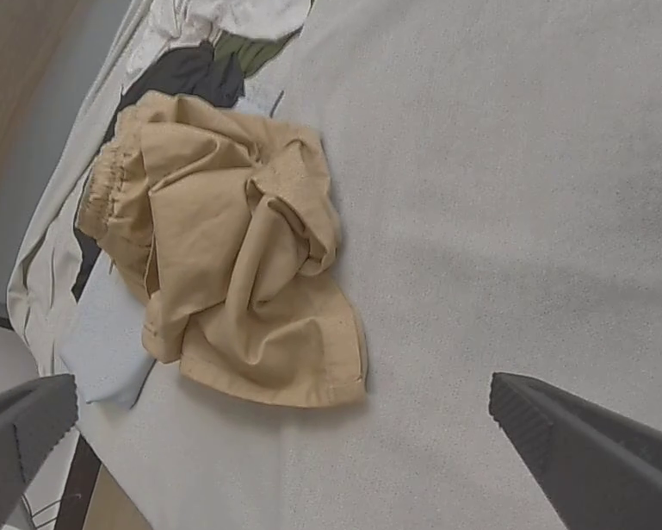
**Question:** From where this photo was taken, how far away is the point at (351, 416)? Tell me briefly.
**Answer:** Roughly 29.1 centimetres from the viewpoint.

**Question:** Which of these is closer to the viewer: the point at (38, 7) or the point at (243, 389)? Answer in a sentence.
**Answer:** The point at (243, 389) is closer to the camera.

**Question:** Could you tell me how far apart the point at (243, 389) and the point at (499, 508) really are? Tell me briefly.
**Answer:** Best guess: 17.3 centimetres.

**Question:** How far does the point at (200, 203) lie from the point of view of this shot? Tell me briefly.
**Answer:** Roughly 29.8 centimetres.

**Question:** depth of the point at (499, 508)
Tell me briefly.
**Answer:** Around 22.5 centimetres.

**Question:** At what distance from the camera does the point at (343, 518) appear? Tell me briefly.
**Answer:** 27.6 centimetres from the camera.

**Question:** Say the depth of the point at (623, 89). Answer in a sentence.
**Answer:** The point at (623, 89) sits about 22.1 centimetres away.

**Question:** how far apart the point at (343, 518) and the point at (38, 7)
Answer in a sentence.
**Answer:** My estimate is 100.0 centimetres.

